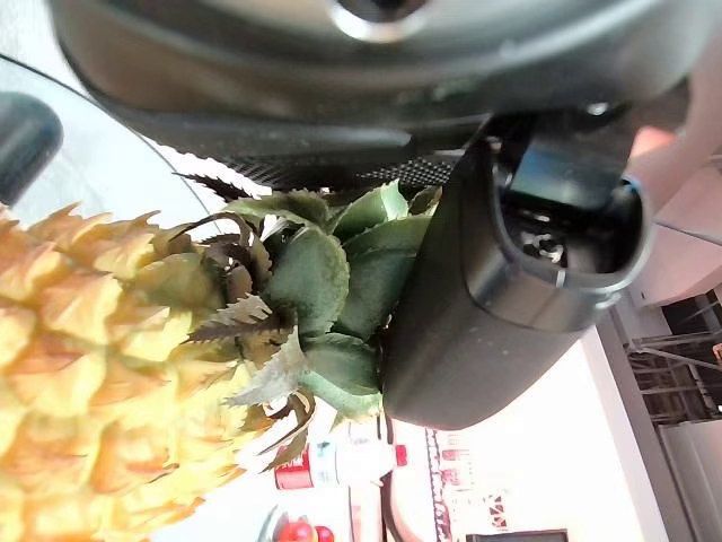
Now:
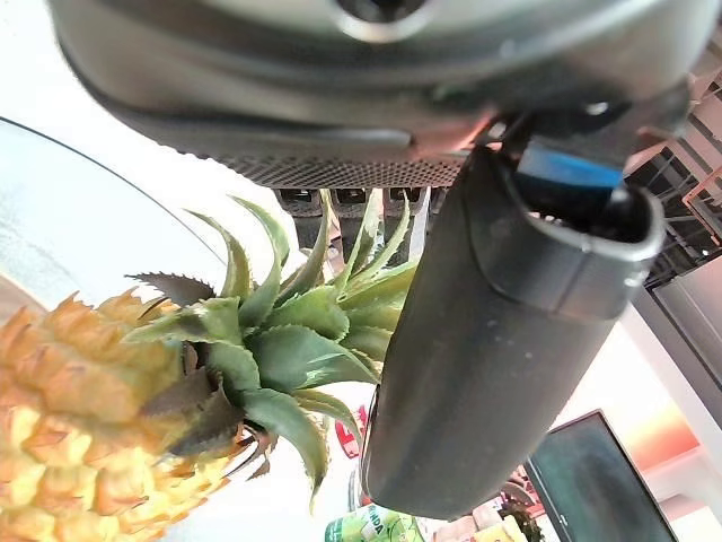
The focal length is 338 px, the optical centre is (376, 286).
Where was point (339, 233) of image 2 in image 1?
hidden
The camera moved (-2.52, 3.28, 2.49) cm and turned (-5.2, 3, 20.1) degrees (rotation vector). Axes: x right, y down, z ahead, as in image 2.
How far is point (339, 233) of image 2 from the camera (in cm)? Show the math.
In image 1: hidden, so can't triangulate
Estimated depth ≈ 14.9 cm
